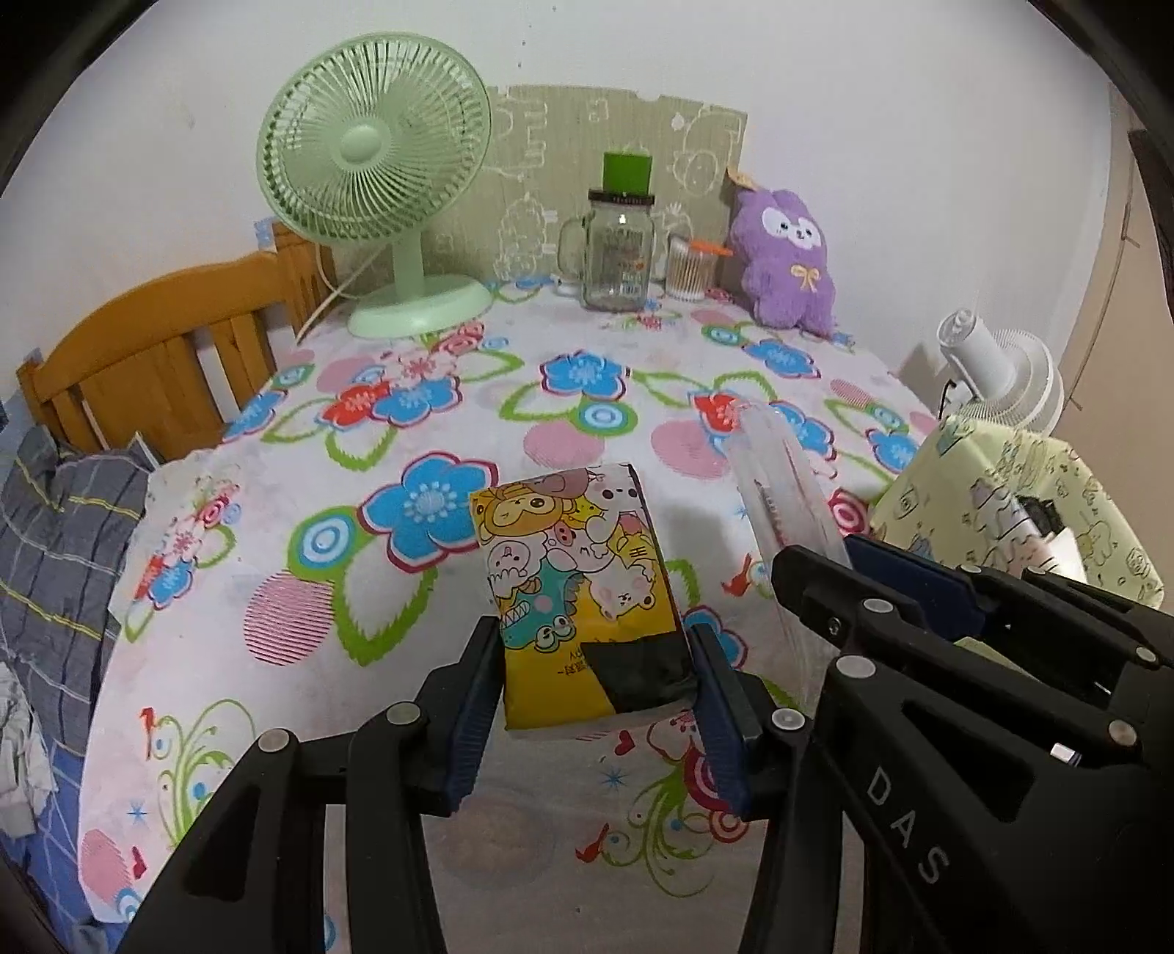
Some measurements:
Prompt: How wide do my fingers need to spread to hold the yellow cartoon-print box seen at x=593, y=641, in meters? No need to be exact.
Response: 0.04 meters

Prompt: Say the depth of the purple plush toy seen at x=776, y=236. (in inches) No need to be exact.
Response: 18 inches

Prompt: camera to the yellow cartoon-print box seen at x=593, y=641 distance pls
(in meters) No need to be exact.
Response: 0.10 meters

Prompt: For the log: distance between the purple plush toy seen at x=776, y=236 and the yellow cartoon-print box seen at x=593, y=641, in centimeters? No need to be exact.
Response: 57 centimeters

